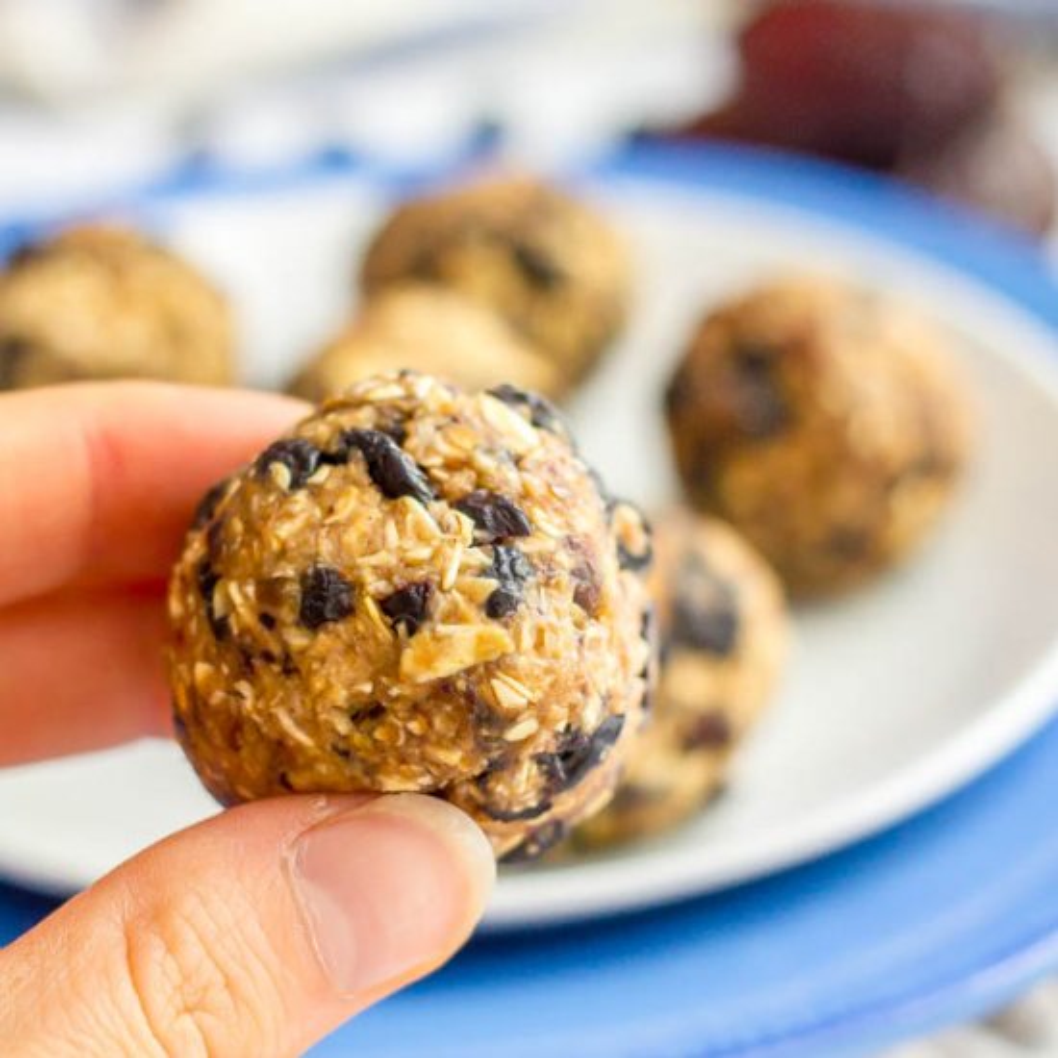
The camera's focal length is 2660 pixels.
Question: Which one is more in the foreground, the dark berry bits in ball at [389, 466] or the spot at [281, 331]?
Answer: dark berry bits in ball at [389, 466]

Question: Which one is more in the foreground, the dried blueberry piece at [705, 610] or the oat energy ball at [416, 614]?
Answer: oat energy ball

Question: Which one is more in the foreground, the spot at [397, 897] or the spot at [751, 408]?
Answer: spot at [397, 897]

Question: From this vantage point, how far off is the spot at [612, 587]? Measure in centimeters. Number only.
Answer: 20.4

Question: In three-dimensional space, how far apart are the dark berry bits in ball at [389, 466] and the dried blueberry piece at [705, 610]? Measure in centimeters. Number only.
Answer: 9.3

